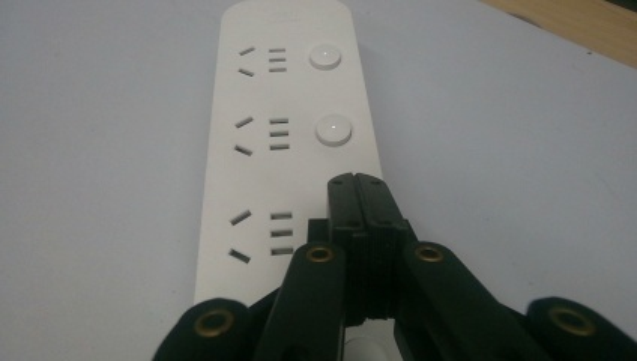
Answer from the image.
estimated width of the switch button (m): 0.014
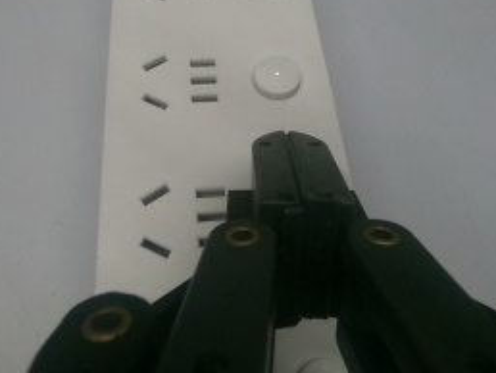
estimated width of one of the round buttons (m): 0.014
